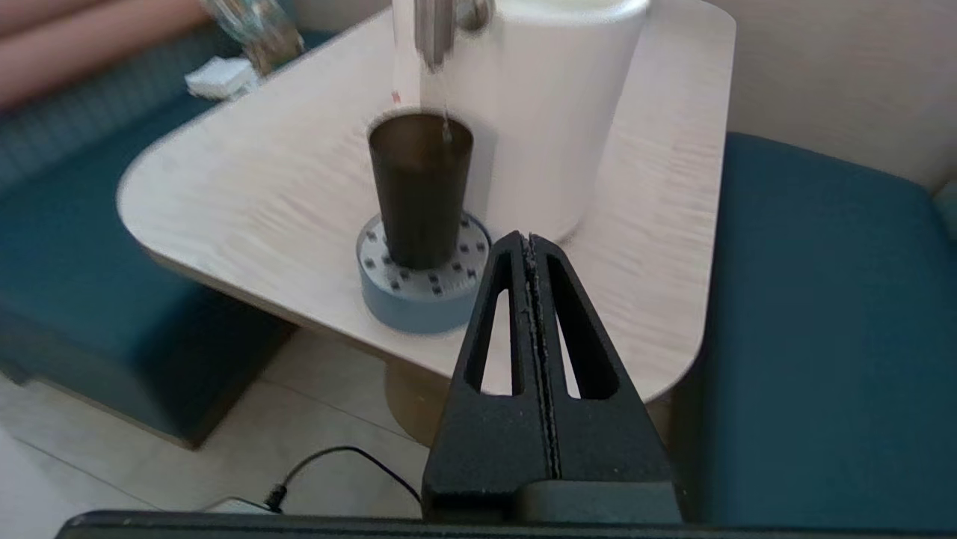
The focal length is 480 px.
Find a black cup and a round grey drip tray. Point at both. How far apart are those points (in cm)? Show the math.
Black cup: at (420, 148), depth ~ 37.2 cm
Round grey drip tray: at (420, 302), depth ~ 39.6 cm
Offset in the image plane ~ 12.0 cm
Depth offset = 39.6 - 37.2 = 2.4 cm
Straight-line distance = sqrt(offset in the image plane**2 + depth offset**2) = sqrt(12.0**2 + 2.4**2) = 12.2 cm
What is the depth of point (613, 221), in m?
0.555
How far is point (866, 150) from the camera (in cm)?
124.3
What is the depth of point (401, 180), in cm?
33.9
